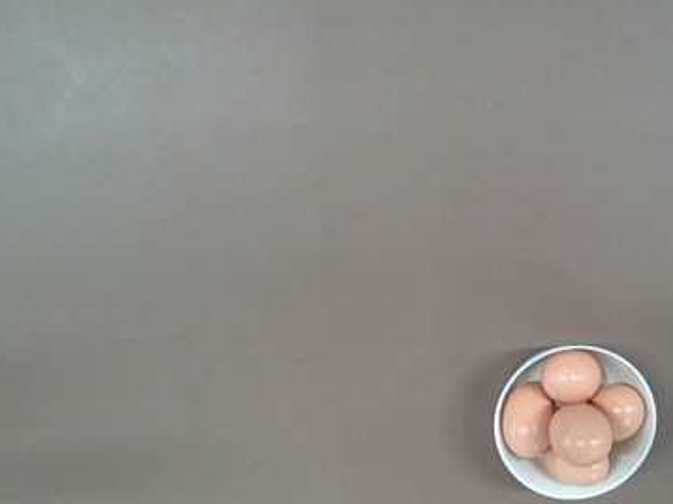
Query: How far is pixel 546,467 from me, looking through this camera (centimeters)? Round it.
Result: It's roughly 52 centimeters from the lens.
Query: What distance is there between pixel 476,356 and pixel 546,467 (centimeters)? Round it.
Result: ~10 centimeters
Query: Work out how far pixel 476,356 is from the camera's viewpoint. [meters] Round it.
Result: 0.55 meters from the camera.
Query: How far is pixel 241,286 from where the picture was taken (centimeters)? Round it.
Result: The camera is 57 centimeters from pixel 241,286.
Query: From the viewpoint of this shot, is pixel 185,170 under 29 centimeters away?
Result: No.
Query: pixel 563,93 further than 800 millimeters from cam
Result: No.
